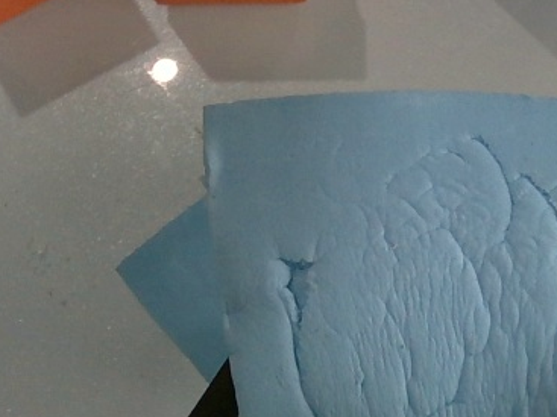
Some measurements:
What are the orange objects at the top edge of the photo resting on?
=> A pale, shiny surface
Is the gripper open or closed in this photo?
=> It can't be told, because too little of the gripper is in view.
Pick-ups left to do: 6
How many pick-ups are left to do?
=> 6 pick-ups
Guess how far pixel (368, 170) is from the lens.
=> Approximately 7.3 cm.
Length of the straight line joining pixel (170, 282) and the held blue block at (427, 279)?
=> Approximately 9.7 cm.
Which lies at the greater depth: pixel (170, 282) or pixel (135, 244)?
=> Pixel (135, 244).
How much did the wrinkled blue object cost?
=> The photo can't tell
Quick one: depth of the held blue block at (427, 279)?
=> Approximately 7.2 cm.
